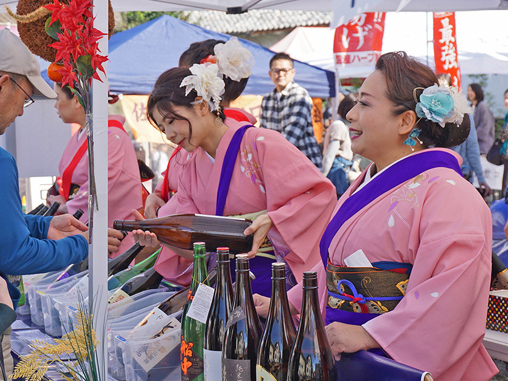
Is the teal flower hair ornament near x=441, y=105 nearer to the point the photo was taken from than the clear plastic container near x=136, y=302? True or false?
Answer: True
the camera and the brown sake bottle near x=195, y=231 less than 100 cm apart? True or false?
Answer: False
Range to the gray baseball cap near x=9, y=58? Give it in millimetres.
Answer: 2534 mm
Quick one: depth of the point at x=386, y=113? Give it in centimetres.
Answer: 236.9 cm
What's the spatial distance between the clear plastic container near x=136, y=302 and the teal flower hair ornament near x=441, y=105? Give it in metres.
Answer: 1.064 m
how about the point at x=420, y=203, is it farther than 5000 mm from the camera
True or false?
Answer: False
